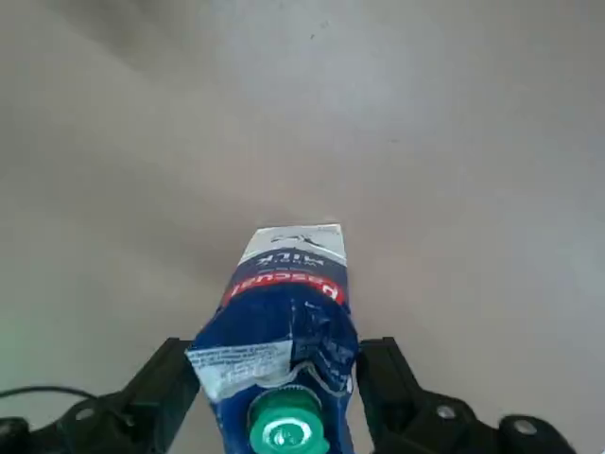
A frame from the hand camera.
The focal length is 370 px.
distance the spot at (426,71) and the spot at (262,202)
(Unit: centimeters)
approximately 17.5 centimeters
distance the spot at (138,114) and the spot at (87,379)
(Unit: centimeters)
approximately 25.9 centimeters
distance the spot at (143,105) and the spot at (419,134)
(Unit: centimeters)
approximately 23.4 centimeters
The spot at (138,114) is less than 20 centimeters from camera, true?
nope
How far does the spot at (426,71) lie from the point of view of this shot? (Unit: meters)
approximately 0.299 meters
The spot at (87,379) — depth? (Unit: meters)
approximately 0.355 meters
